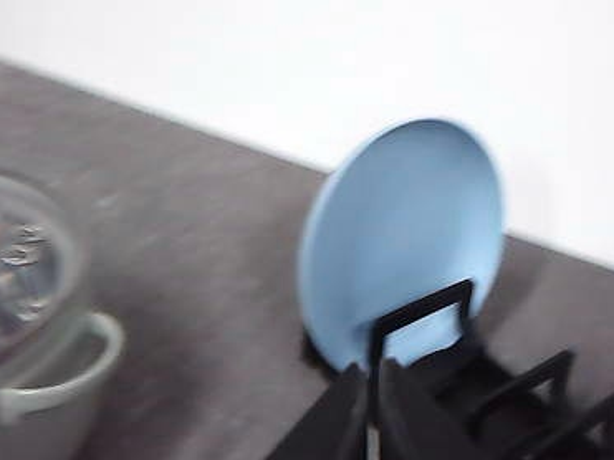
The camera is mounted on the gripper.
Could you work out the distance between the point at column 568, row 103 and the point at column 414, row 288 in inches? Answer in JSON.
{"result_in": 10.2}

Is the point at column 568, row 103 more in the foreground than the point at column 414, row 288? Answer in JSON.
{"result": false}

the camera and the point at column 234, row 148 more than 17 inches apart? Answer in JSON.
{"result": true}

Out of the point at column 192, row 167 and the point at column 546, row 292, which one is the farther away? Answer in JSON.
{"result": "point at column 192, row 167"}

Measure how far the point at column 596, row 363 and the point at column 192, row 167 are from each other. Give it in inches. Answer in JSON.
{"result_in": 18.9}

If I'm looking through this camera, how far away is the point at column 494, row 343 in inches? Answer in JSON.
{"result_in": 25.0}

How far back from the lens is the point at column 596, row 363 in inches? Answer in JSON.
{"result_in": 24.5}

